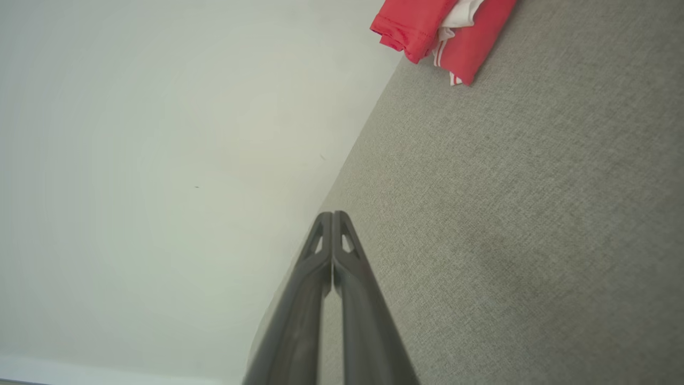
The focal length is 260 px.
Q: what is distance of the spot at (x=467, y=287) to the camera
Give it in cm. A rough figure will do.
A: Close to 17 cm.
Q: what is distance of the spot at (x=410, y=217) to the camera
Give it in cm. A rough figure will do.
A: That's 24 cm.
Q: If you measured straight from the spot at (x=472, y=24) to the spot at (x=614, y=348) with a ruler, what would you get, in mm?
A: Roughly 220 mm in a straight line.
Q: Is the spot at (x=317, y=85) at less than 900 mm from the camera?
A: yep
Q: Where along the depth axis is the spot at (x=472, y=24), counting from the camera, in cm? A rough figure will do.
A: It's roughly 20 cm from the lens.
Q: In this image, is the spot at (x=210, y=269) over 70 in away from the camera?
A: nope
